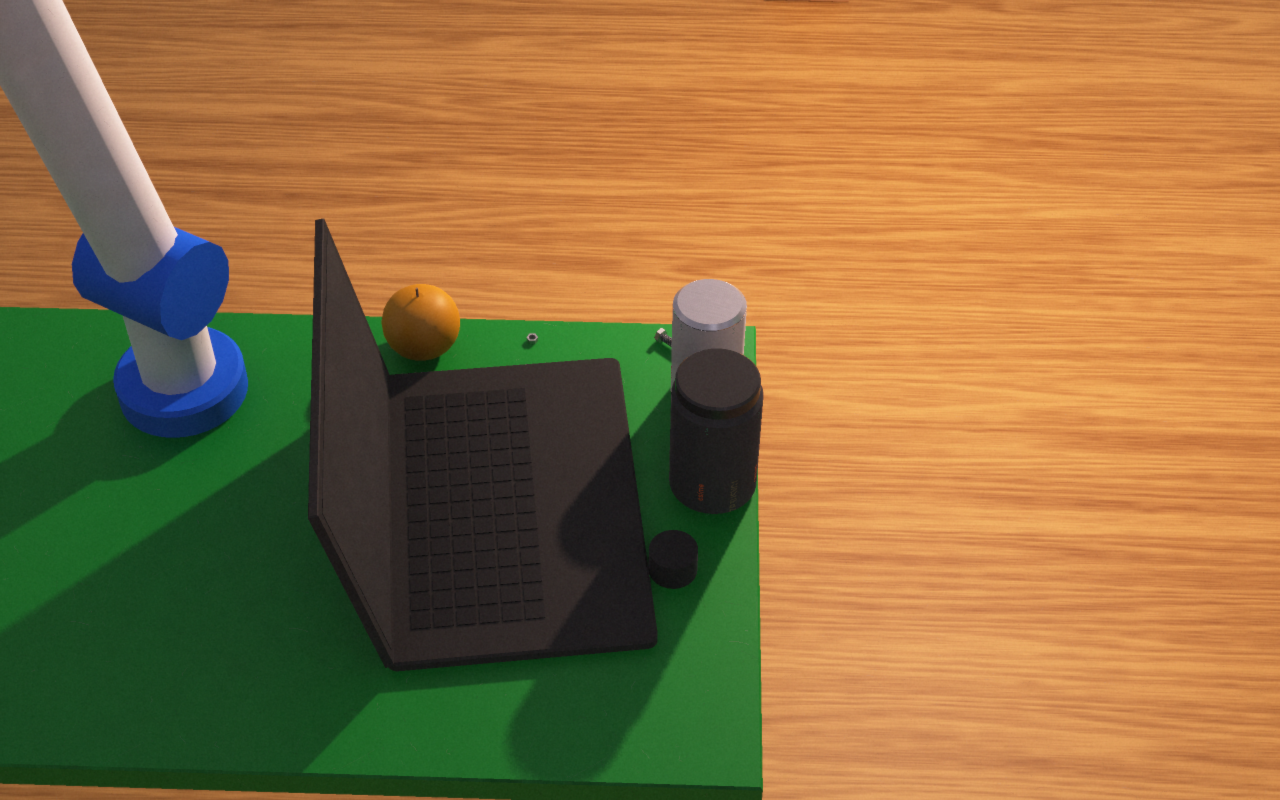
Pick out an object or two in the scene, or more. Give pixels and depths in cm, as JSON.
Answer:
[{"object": "laptop", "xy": [473, 498], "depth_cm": 154.6}, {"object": "jar", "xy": [715, 430], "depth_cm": 146.2}]

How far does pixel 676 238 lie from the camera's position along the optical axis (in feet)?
9.609

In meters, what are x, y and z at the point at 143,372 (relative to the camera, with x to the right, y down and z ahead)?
(-0.451, -0.025, 1.591)

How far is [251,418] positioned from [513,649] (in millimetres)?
370

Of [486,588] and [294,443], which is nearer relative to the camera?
[486,588]

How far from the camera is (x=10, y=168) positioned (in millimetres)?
3047

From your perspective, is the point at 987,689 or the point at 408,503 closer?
the point at 408,503

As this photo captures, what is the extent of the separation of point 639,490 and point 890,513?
1.030 m

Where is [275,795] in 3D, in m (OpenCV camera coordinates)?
(-0.461, 0.500, 2.217)

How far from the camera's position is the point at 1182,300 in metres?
2.831

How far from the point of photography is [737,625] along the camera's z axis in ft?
4.823

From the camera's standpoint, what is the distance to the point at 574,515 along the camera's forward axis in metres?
1.534

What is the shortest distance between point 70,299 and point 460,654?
163.3cm

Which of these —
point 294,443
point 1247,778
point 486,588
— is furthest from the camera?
point 1247,778

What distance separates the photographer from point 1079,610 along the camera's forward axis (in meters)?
2.415

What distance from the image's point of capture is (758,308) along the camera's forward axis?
2.816m

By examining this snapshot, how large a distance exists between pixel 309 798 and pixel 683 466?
3.106ft

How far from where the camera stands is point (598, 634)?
57.04 inches
